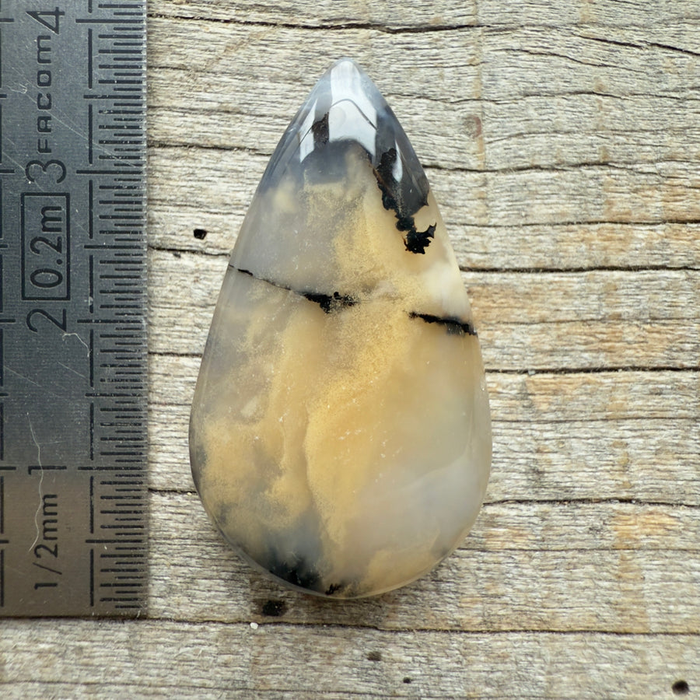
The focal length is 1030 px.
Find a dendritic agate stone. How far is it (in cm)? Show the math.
Pixel: (341, 362)
Edges: (341, 596), (345, 59)
Span in pixels = √((345 - 341)² + (596 - 59)²) = 537 px
Real span ≈ 3.6 cm
Distance = focal length × real span / span in pixels = 1030 × 3.6 / 537 = 6.9 cm
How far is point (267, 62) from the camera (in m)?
0.077
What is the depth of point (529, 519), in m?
0.077
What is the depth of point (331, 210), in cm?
6.8
